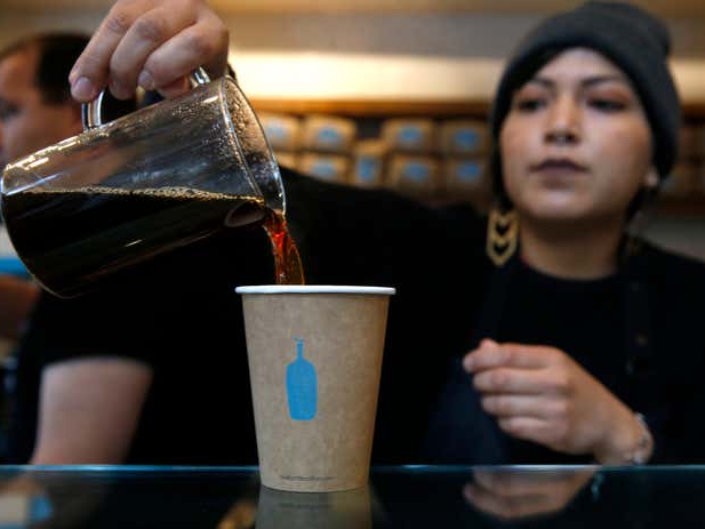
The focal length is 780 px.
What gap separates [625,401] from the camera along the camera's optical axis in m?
1.30

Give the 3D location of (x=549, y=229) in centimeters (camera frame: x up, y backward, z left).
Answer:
(6, -138, -35)

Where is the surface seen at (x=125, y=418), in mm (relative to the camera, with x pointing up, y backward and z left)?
(-193, -977, 285)

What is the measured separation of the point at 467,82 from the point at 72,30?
1473 mm

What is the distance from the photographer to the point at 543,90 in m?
1.33

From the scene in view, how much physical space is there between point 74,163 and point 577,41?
944 mm

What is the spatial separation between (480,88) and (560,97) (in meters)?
1.43

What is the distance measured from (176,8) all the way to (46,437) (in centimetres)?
56

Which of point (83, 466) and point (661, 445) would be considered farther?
point (661, 445)

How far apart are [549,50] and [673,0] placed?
1585 millimetres

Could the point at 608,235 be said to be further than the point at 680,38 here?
No

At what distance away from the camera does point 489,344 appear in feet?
3.08

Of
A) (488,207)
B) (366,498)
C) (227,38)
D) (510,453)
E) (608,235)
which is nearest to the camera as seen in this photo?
(366,498)

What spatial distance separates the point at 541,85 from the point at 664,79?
21cm

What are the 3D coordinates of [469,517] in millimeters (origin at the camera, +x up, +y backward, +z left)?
(-154, -473, -71)

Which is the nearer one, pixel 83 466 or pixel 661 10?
pixel 83 466

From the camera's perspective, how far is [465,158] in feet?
7.85

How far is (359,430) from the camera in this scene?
0.59 metres

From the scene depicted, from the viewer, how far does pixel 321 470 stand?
0.57 metres

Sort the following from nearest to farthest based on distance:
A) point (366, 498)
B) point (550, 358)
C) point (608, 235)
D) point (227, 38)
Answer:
point (366, 498), point (227, 38), point (550, 358), point (608, 235)

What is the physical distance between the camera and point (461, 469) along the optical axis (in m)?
0.62

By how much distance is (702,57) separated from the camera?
2706 mm

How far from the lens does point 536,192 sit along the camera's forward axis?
1.29m
